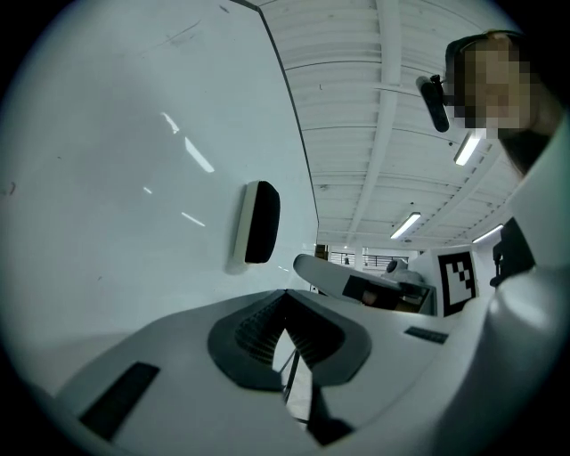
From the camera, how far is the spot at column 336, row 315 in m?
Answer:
0.063 metres
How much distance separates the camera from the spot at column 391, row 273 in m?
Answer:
0.133 metres
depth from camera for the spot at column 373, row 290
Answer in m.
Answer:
0.099 metres
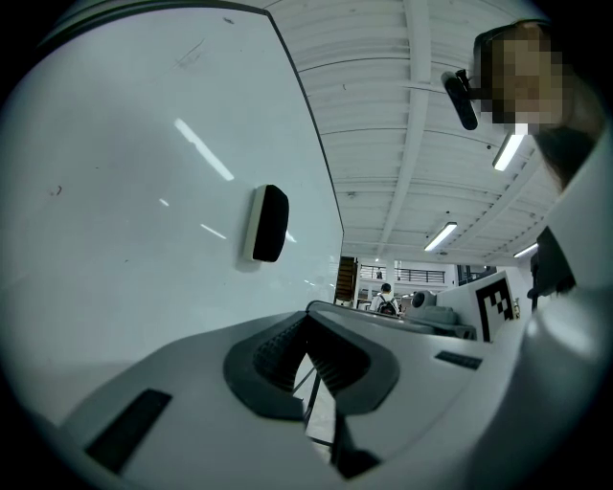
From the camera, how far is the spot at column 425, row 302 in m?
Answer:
0.118 metres
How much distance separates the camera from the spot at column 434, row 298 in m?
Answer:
0.116 metres
